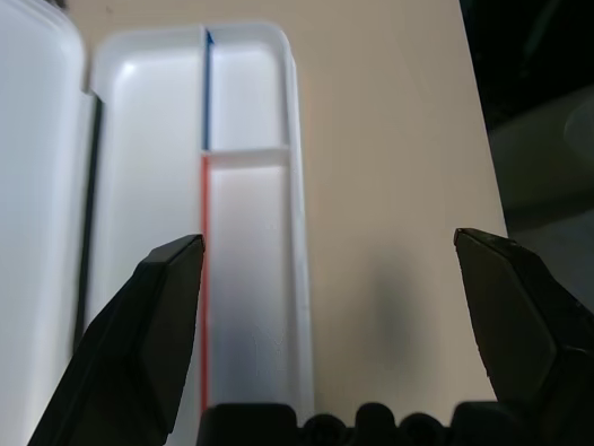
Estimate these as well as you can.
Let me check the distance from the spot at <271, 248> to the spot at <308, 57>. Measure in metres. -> 0.091 metres
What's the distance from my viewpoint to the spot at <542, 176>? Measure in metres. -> 0.341 metres
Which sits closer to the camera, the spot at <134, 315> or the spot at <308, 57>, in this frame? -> the spot at <134, 315>
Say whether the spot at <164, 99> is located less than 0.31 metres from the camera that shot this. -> yes
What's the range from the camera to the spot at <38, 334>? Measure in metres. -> 0.151 metres
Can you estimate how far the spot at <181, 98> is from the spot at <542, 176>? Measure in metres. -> 0.281 metres
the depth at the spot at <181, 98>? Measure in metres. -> 0.193 metres
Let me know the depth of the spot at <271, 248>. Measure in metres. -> 0.174 metres
